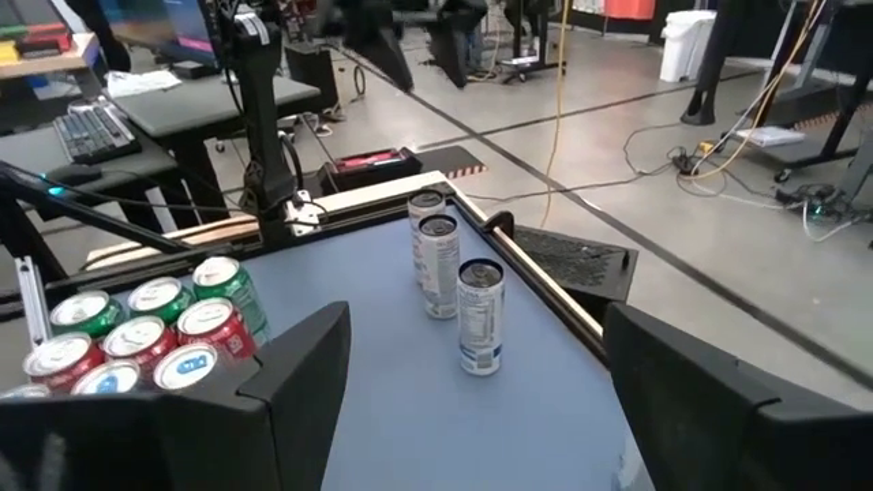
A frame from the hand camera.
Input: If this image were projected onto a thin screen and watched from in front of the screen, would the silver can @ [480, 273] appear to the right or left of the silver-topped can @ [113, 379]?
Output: right
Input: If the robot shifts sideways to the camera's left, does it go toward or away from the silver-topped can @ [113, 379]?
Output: toward
